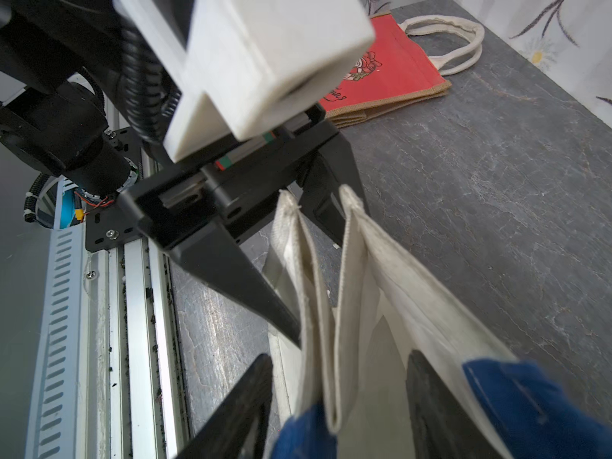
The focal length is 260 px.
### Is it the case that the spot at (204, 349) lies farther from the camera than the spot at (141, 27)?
Yep

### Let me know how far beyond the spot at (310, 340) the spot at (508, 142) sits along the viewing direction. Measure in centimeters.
28

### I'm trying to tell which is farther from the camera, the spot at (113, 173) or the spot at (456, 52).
spot at (456, 52)

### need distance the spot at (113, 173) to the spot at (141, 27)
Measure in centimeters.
36

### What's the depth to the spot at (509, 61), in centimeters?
47

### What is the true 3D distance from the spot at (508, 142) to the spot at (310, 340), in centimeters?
46

